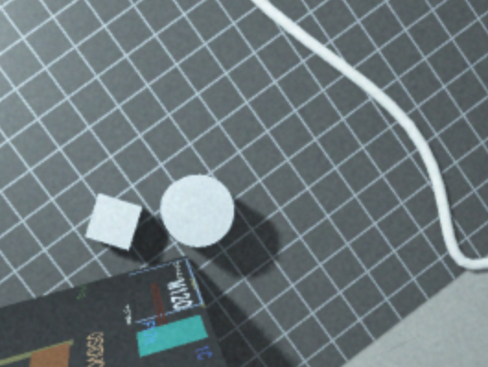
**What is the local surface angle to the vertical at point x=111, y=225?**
90 deg.

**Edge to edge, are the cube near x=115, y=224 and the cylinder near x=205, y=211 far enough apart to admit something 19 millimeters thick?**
No.

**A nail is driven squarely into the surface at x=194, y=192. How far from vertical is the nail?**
0 deg.

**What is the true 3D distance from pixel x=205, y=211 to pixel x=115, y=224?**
54 millimeters.

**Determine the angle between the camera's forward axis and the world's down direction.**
9 deg.

